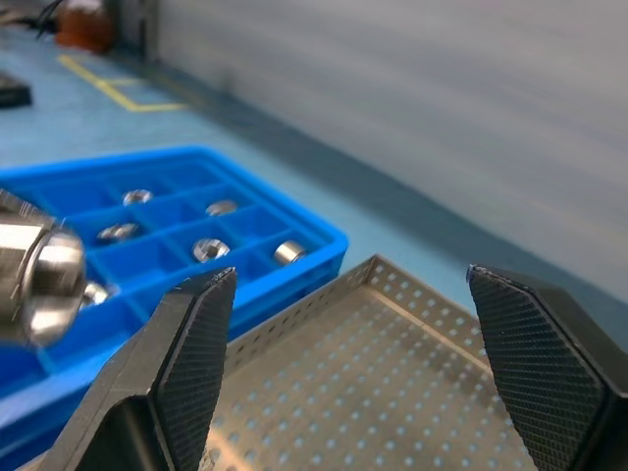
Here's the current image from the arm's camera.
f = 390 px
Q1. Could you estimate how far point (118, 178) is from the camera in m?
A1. 0.382

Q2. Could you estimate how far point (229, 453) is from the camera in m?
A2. 0.231

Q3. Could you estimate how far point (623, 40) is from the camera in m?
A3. 0.430

